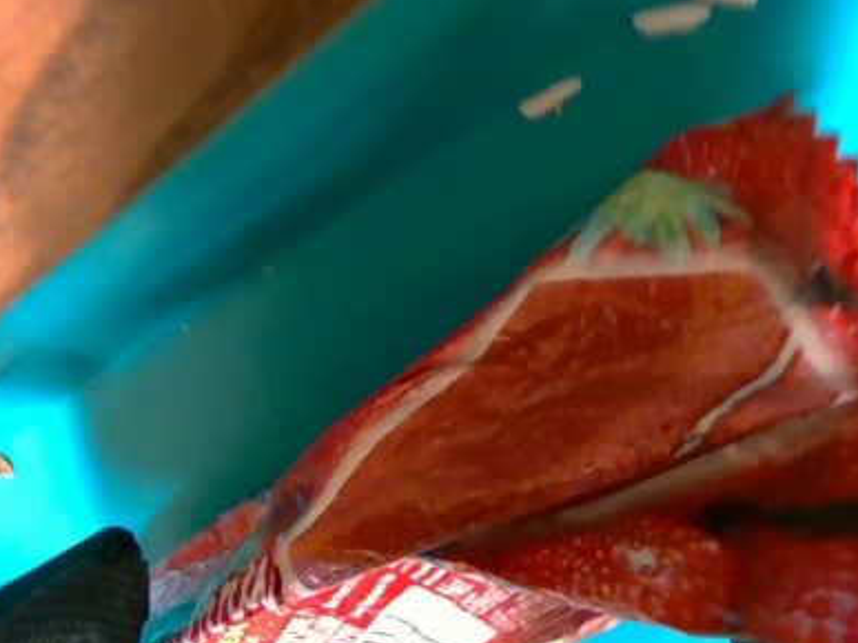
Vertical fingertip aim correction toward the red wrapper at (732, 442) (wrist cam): up
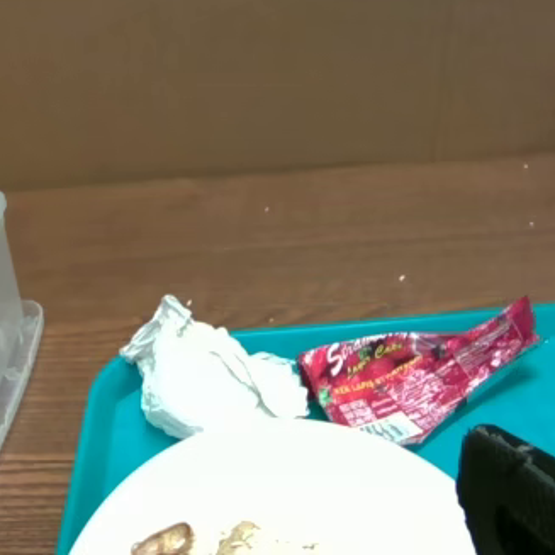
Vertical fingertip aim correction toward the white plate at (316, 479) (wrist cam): down
